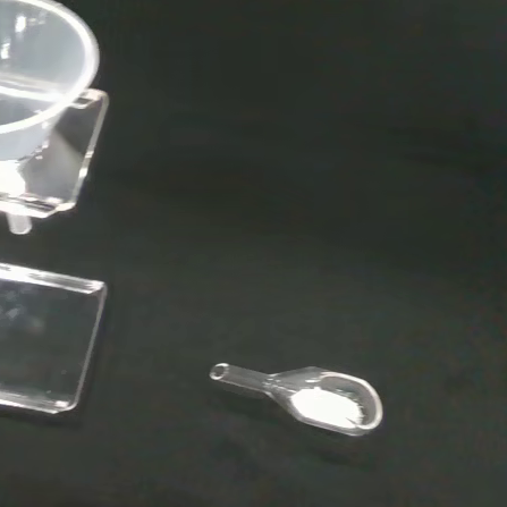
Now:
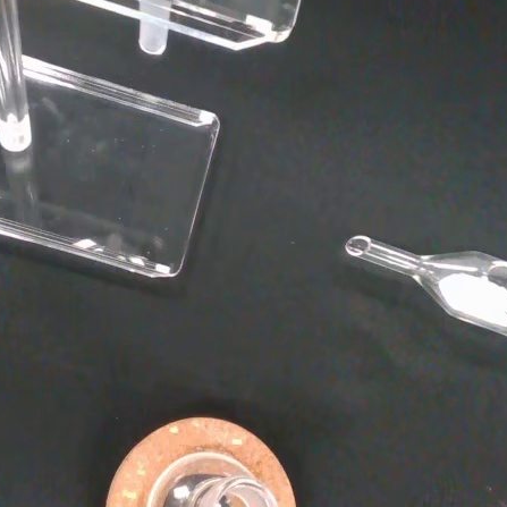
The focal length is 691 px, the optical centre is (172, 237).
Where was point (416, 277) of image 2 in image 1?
[269, 392]
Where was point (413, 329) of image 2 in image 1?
[274, 436]
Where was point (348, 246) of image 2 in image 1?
[213, 372]
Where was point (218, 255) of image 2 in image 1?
[108, 390]
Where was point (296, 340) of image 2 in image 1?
[176, 454]
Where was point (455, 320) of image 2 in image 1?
[306, 426]
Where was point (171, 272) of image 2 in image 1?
[68, 406]
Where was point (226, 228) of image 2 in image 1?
[115, 368]
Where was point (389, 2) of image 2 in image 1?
[239, 189]
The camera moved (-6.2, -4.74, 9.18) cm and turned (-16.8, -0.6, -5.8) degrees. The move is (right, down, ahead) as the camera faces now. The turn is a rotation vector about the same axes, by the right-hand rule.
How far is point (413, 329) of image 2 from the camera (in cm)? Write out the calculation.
In image 1: (274, 436)
Lens distortion: small
Corrected for the turn = (274, 436) rotated by (16.8, 0.6, 5.8) degrees = (267, 238)
Disparity in x = 267 - 413 = -146 px
Pixels from centre = 267 - 172 = 95 px
Depth = (focal length * move right - pixels from centre * move ahead) / disparity = (691 * (-6.2) - 95 * 9.18) / (-146) = (-4284.2 - 872.1) / (-146) = -5156.3 / (-146) = 35.3 cm
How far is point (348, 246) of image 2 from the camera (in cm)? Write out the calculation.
In image 1: (213, 372)
Lens distortion: small
Corrected for the turn = (213, 372) rotated by (16.8, 0.6, 5.8) degrees = (216, 172)
Disparity in x = 216 - 348 = -132 px
Pixels from centre = 216 - 172 = 44 px
Depth = (focal length * move right - pixels from centre * move ahead) / disparity = (691 * (-6.2) - 44 * 9.18) / (-132) = (-4284.2 - 403.92) / (-132) = -4688.12 / (-132) = 35.5 cm
